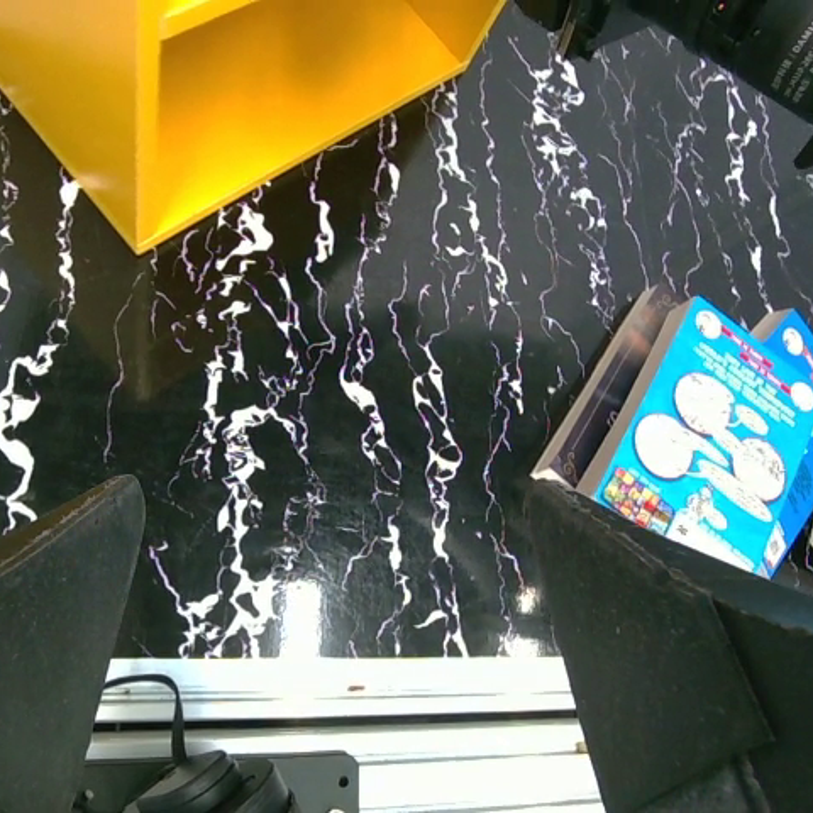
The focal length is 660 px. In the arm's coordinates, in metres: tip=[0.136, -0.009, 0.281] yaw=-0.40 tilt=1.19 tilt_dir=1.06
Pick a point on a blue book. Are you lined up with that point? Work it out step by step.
Blue book: pixel (698, 458)
Where the gripper would land if lowered straight down: (218, 577)
Offset right in the image ~ 0.317 m
Offset up in the image ~ 0.086 m
Image right, in the arm's axes = (cos(yaw), sin(yaw)) = (cos(-0.40), sin(-0.40)) = (0.921, -0.389)
Image up, in the arm's axes = (-sin(yaw), cos(yaw)) = (0.389, 0.921)
Move = offset right * image right + offset up * image up = 0.317 * (0.921, -0.389) + 0.086 * (0.389, 0.921) = (0.325, -0.044) m
Goal = tip + move = (0.136, -0.009) + (0.325, -0.044) = (0.461, -0.053) m
Distance to move = sqrt(0.325**2 + (-0.044)**2) = 0.328 m
Lined up (within 0.02 m)? 0.328 >= 0.02, so no
